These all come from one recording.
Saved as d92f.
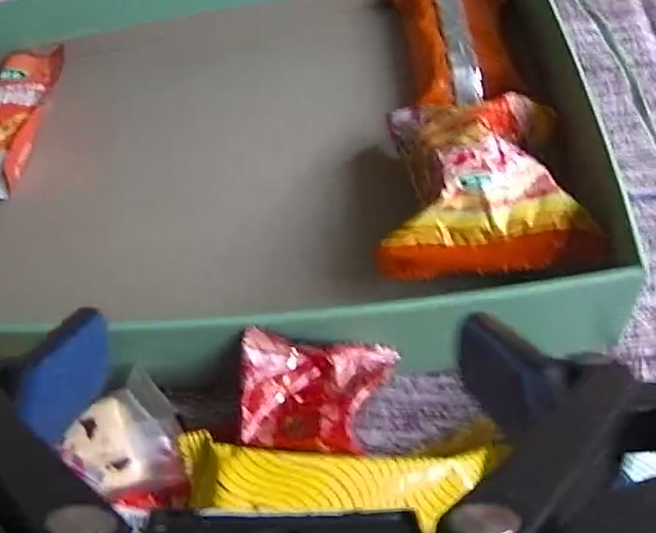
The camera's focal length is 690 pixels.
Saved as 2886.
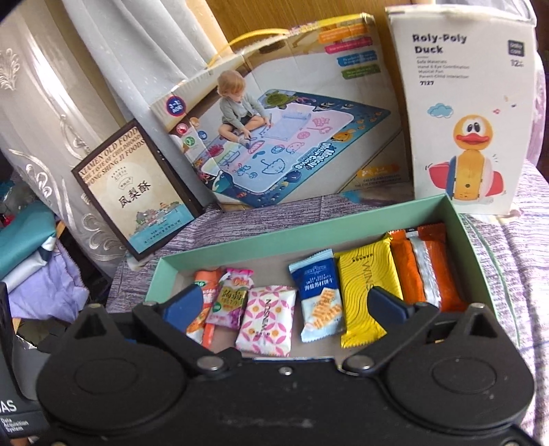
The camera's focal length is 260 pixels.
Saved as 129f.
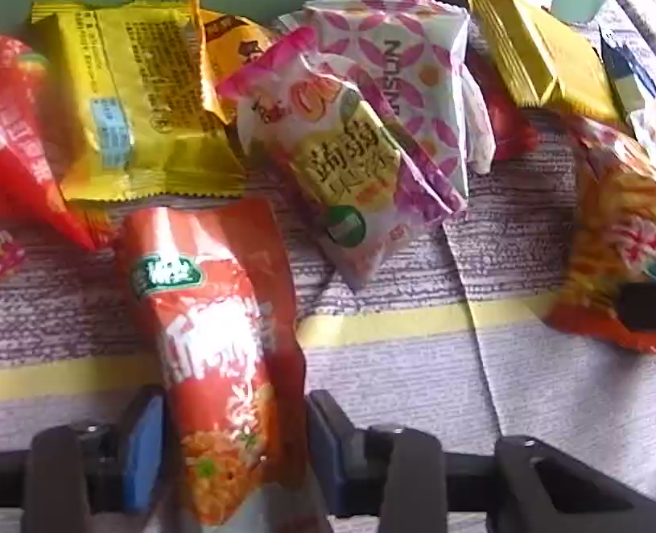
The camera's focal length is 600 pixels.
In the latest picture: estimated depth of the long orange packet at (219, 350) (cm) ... 14.7
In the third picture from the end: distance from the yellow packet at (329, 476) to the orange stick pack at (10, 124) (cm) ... 28.7
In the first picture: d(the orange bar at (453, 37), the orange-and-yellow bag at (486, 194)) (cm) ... 12.1
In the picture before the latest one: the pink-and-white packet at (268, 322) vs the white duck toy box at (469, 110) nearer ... white duck toy box
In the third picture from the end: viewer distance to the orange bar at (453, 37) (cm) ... 32.9
